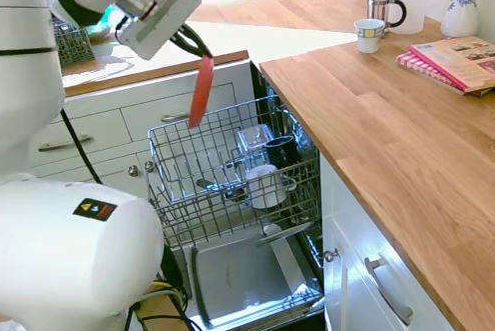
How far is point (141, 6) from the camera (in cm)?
78.6
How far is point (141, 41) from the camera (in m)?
0.85
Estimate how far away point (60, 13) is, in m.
0.66
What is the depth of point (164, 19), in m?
0.83
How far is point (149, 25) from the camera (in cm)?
83.6
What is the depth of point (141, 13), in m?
0.81
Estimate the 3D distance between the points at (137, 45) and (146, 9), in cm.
9.1
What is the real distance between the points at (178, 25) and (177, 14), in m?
0.02
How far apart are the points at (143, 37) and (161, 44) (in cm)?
3.9
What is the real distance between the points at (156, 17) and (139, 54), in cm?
9.6
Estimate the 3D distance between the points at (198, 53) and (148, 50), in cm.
10.8
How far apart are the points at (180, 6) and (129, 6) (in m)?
0.10
